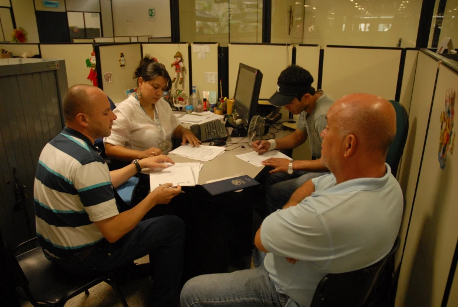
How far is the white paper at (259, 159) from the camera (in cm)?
206.9
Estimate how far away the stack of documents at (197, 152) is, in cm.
213.3
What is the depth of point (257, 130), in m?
2.234
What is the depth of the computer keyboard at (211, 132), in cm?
245.5
